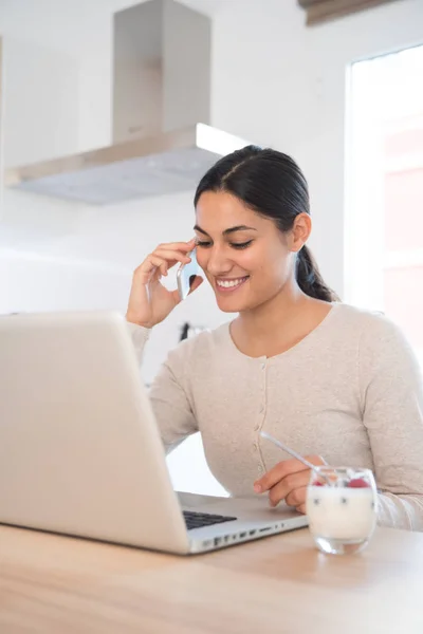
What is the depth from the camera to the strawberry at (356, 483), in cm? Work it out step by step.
Opposite edges: (346, 484), (368, 484)
True span across the line of sight ≈ 2.5 cm
Apparent span = 368 - 346 = 22 px
Focal length ≈ 820 px
Depth = focal length × true span / apparent span = 820 × 2.5 / 22 = 93.2 cm
